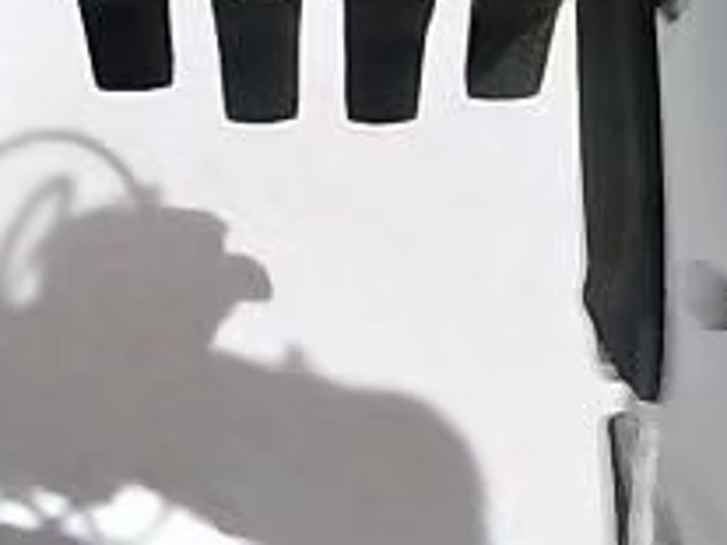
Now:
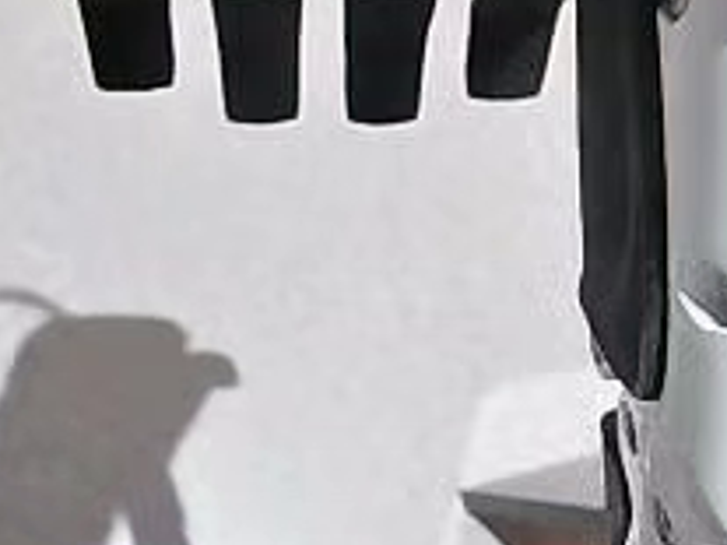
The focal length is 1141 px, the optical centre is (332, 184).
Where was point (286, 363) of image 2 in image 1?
[501, 404]
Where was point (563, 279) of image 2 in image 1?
out of view
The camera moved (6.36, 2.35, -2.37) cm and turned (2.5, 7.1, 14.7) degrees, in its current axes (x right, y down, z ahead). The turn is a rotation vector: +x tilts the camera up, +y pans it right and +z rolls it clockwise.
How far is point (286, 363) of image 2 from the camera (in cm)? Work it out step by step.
Match in image 1: (501, 404)
Lens distortion: small
Without the rotation = (501, 404) rotated by (-2.5, -7.1, -14.7) degrees = (417, 420)
Parallax in x = 417 - 286 = 131 px
Pixels from centre = 417 - 332 = 85 px
Depth = (focal length * move right - pixels from centre * move ahead) / parallax = (1141 * 6.36 - 85 * (-2.37)) / 131 = (7256.76 - (-201.45)) / 131 = 7458.21 / 131 = 56.9 cm
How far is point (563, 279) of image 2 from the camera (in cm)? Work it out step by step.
Match in image 1: out of view, so can't triangulate
Depth by eye ≈ 61.7 cm
